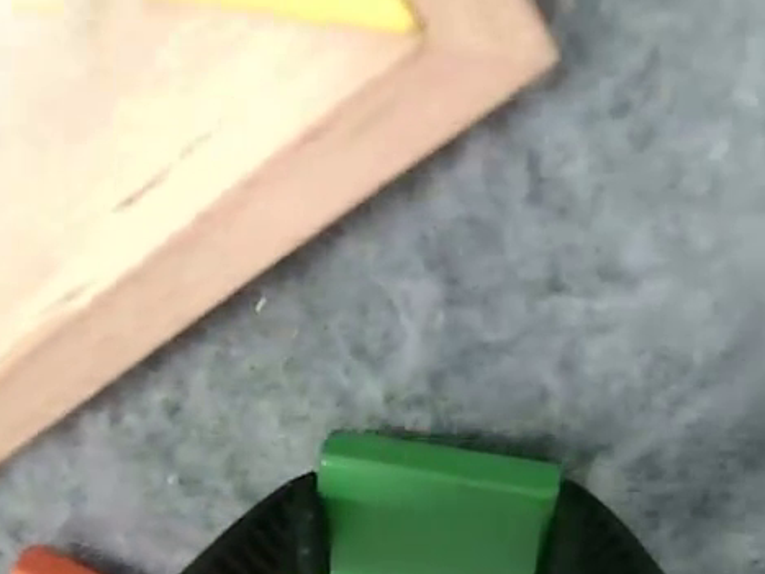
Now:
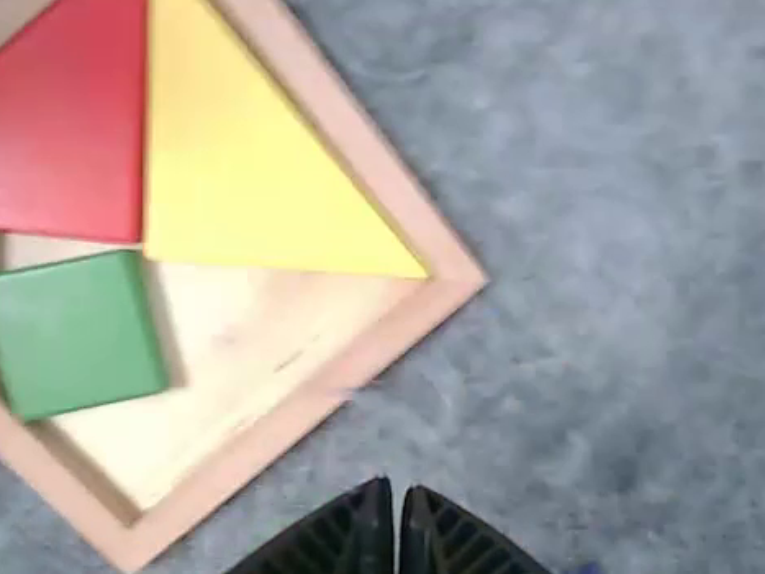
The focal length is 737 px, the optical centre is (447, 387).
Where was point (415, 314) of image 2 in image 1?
[344, 164]
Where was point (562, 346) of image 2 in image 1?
[654, 271]
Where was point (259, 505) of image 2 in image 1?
[89, 441]
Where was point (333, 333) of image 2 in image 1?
[195, 171]
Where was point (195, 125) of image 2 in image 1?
out of view
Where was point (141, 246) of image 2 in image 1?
out of view
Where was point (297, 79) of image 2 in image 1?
out of view
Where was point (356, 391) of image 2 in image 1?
[222, 297]
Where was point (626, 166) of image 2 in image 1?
out of view
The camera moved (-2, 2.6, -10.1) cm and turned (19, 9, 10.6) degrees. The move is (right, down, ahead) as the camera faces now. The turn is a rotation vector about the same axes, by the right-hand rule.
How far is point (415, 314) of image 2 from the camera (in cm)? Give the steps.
Same point in image 1: (344, 164)
Lens distortion: small
Corrected for the turn = (344, 164) rotated by (-19, -9, -10.6) degrees = (211, 444)
Disparity in x = 211 - 415 = -204 px
Pixels from centre = 211 - 447 = -236 px
Depth = (focal length × move right - pixels from centre × move ahead) / disparity = (737 × (-2) - (-236) × (-10.1)) / (-204) = (-1474 - 2383.6) / (-204) = -3857.6 / (-204) = 18.9 cm
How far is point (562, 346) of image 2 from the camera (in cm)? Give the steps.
Same point in image 1: (654, 271)
Lens distortion: small
Corrected for the turn = (654, 271) rotated by (-19, -9, -10.6) degrees = (531, 492)
Disparity in y = 492 - 346 = 146 px
Pixels from centre = 492 - 387 = 105 px
Depth = (focal length × move down - pixels from centre × move ahead) / disparity = (737 × 2.6 - 105 × (-10.1)) / 146 = (1916.2 - (-1060.5)) / 146 = 2976.7 / 146 = 20.4 cm
